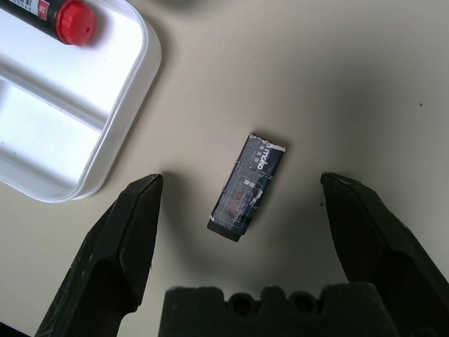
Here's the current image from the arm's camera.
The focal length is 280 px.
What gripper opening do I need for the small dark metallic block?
1.6 centimetres or so.
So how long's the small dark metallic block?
Around 4.3 centimetres, longest side.
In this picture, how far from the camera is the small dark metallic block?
The small dark metallic block sits about 11.0 centimetres away.
